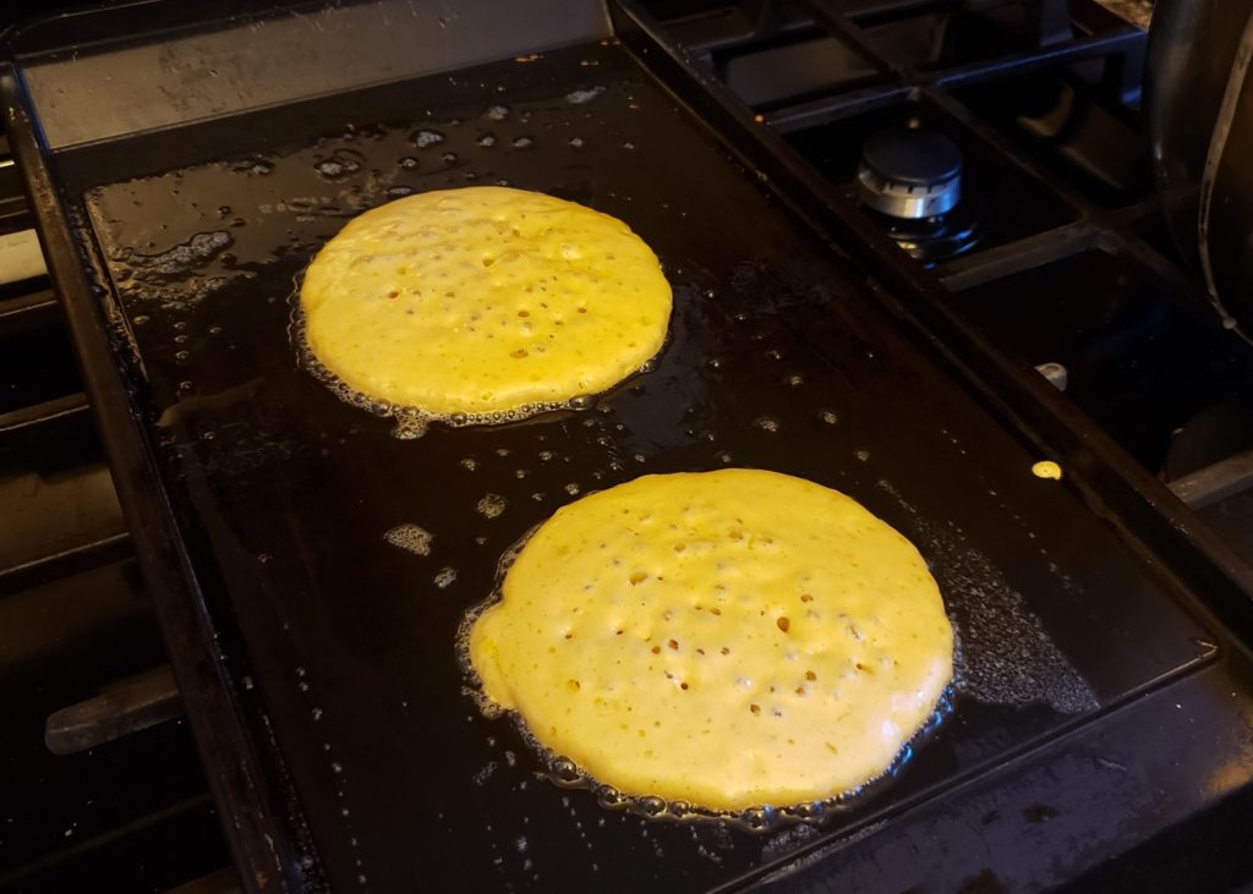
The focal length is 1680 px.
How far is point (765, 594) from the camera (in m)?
0.499
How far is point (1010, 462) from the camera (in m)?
0.540
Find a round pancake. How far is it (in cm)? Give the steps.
Location: (717, 639)
Opposite edges: (472, 628), (950, 650)
Apparent size = √((950 − 472)² + (650 − 628)²) = 479 px
Physical size ≈ 13.9 cm
Depth = focal length × physical size / apparent size = 1680 × 13.9 / 479 = 48.8 cm
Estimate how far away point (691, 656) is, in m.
0.482
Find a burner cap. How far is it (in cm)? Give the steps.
Location: (909, 173)
Opposite edges: (858, 168), (959, 179)
Apparent size = √((959 − 858)² + (179 − 168)²) = 102 px
Physical size ≈ 4.0 cm
Depth = focal length × physical size / apparent size = 1680 × 4.0 / 102 = 65.9 cm
